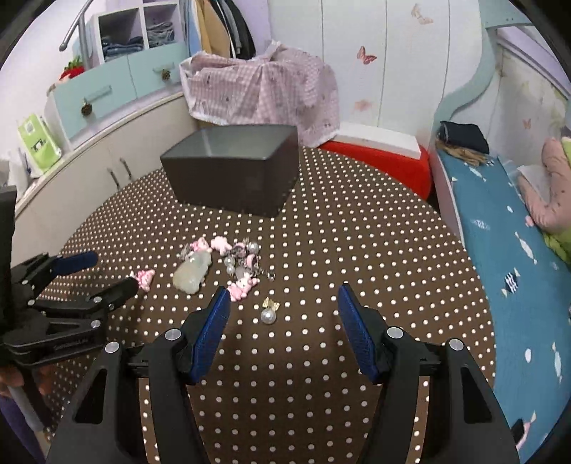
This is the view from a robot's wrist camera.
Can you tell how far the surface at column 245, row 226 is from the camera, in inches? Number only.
9

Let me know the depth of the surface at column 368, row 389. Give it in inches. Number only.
4

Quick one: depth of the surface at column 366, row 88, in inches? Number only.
44

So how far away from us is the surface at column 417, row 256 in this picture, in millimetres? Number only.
180

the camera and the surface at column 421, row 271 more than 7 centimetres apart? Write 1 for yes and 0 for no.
1

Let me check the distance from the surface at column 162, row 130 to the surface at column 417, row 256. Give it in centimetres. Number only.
105

